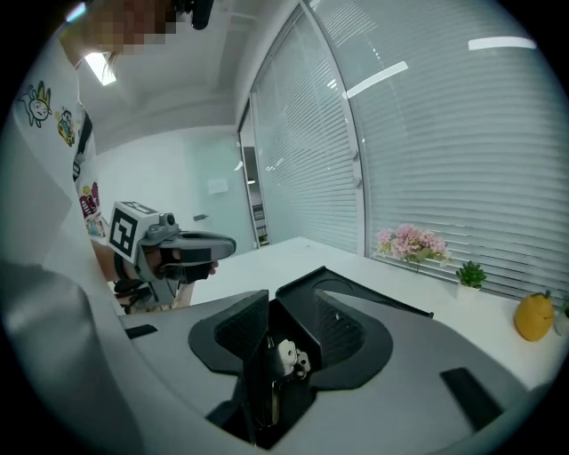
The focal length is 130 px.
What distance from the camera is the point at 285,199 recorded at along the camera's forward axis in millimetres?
963

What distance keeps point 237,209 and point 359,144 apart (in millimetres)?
2010

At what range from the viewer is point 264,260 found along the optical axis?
1.856 feet

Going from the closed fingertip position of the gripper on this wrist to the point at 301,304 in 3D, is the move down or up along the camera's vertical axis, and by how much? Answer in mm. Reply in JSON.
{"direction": "down", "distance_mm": 87}

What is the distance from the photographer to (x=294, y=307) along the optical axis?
0.21 meters

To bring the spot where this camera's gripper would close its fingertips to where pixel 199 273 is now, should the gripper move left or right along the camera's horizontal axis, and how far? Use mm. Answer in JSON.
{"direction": "left", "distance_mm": 146}

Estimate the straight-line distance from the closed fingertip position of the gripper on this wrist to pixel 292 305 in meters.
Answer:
0.14

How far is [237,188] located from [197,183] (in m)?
0.64

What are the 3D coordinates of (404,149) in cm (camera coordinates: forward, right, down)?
(27.5, 32.6, -21.5)

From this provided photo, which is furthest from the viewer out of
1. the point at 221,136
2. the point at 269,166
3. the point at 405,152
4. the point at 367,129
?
the point at 221,136

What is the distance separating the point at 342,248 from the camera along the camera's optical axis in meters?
0.57

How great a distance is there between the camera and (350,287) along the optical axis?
0.766ft

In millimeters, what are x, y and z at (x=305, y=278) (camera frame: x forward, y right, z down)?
(278, 36, 114)

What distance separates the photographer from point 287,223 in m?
1.00

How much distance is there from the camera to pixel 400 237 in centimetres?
29.7

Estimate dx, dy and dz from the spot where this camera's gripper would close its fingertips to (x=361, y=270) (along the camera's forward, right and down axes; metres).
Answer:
(0.281, 0.239, 0.089)

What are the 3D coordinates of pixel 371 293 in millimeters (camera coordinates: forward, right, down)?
(201, 146, 120)

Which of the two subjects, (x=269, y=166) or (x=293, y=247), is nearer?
(x=293, y=247)

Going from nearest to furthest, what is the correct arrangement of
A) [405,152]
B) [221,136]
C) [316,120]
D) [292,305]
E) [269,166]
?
[292,305]
[405,152]
[316,120]
[269,166]
[221,136]

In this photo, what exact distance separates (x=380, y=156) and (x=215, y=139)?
244.3 cm

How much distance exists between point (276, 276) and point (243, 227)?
1.86 meters

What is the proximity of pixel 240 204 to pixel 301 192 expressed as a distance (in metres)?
1.59

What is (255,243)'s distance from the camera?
225.4 cm

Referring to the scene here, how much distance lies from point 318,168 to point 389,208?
1.212ft

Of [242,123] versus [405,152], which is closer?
[405,152]

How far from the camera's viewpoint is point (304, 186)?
0.73m

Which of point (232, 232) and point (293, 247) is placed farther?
point (232, 232)
